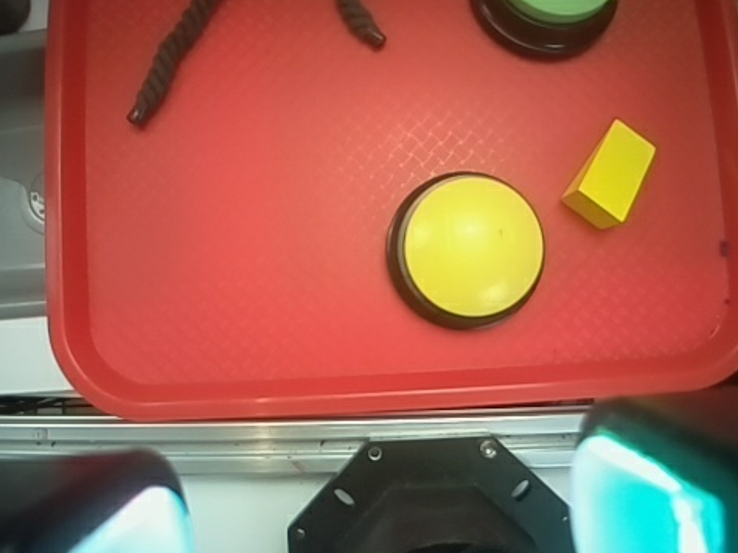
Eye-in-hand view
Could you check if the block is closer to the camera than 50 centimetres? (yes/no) Yes
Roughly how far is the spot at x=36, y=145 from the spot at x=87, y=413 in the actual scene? I get 16.1 centimetres.
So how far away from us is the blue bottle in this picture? No blue bottle in view, so I can't say.
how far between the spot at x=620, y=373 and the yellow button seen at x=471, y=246 My estimate is 11.4 centimetres.
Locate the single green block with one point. I don't see the single green block anywhere in the frame.
